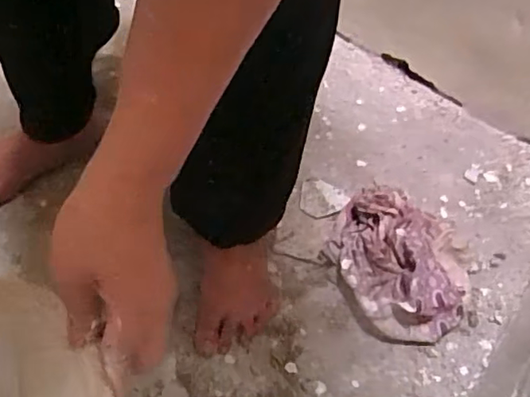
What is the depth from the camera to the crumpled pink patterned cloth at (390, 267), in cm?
71.6
